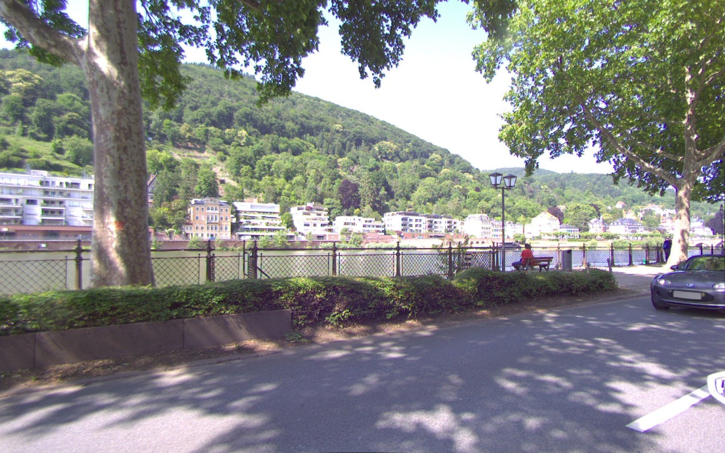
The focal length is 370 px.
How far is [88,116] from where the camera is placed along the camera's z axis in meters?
5.78

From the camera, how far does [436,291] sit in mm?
7201

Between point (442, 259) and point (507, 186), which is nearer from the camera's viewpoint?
point (507, 186)

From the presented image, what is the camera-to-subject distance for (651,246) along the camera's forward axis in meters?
24.8

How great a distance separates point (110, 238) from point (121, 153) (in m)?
1.31

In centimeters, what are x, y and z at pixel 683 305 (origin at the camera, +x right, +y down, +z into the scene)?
(707, 162, 826)

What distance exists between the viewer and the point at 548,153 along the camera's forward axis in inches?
1010

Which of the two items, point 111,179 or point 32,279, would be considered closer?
point 111,179

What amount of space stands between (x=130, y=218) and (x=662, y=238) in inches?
1285

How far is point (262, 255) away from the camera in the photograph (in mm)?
9755

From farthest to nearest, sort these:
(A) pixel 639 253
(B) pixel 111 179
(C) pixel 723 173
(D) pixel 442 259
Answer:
1. (C) pixel 723 173
2. (A) pixel 639 253
3. (D) pixel 442 259
4. (B) pixel 111 179

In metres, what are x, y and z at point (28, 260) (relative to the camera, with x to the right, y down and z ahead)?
(-6.56, 0.58, 7.25)

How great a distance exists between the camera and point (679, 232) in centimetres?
1842

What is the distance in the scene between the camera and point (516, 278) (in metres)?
8.48

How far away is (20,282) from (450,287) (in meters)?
8.37

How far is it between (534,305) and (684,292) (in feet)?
10.5

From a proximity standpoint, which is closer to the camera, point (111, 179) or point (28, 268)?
point (111, 179)

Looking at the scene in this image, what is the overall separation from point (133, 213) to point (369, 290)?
405cm

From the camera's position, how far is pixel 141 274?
615 cm

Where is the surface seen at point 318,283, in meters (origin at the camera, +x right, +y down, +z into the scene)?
(-0.76, 0.84, 6.01)

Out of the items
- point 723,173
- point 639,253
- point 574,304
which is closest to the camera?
point 574,304

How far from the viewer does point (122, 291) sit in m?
4.67

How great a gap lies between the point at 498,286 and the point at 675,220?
53.4 ft
